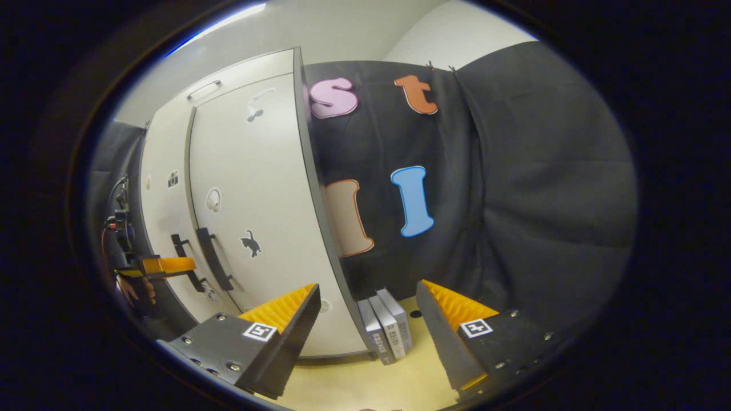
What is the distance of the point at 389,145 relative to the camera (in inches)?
24.32

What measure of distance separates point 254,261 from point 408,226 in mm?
540

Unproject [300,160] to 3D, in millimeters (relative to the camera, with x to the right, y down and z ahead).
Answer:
(-114, -96, 291)

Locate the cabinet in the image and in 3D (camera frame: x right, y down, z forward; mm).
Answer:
(257, 188), at (-189, -42, 275)

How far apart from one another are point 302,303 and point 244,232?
0.241m

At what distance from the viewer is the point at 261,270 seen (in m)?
0.285

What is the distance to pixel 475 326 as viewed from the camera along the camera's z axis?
0.064m

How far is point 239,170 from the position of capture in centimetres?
26.4

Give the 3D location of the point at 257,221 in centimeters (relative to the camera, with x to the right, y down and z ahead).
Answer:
(-19.0, 2.3, 27.9)

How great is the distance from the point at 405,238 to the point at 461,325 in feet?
2.069

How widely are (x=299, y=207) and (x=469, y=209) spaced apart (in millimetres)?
663

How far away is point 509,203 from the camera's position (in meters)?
0.574

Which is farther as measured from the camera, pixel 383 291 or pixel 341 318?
pixel 383 291

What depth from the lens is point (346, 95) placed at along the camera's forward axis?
56.8 cm

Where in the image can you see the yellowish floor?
(365,377)

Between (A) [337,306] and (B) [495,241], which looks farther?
(B) [495,241]

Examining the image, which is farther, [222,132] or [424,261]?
[424,261]

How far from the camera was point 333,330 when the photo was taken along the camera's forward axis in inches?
13.21

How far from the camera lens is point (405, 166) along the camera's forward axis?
637mm
